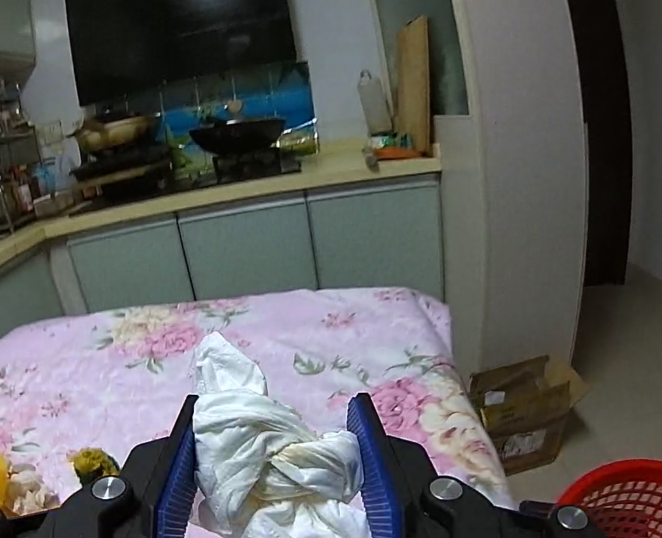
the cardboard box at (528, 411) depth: 96.1cm
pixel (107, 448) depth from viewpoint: 32.7cm
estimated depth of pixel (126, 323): 55.9cm
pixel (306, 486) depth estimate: 9.2cm
